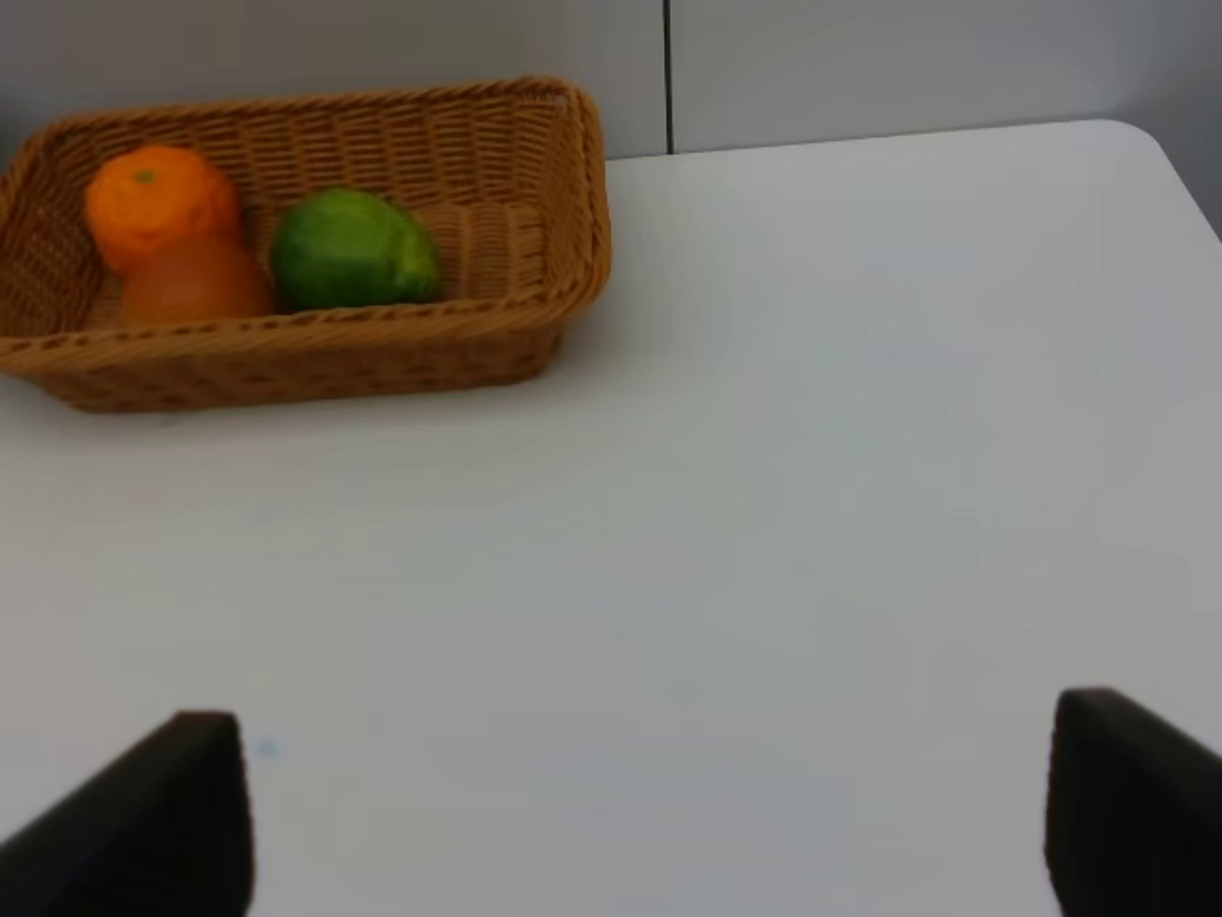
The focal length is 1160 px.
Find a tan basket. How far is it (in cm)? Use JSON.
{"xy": [493, 163], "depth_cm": 66.2}
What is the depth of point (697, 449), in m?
0.53
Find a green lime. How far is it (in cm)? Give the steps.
Pixel: (346, 247)
Edge pixels: (271, 252), (433, 241)
Size in pixels = √((433 − 271)² + (252 − 241)²) = 162 px
Actual size ≈ 7.7 cm
Depth = focal length × actual size / size in pixels = 1160 × 7.7 / 162 = 55.1 cm
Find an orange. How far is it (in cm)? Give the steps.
Pixel: (155, 195)
Edge pixels: (90, 225), (228, 180)
Size in pixels = √((228 − 90)² + (225 − 180)²) = 145 px
Actual size ≈ 7.1 cm
Depth = focal length × actual size / size in pixels = 1160 × 7.1 / 145 = 56.8 cm
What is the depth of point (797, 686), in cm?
44.4
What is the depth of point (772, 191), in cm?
67.4
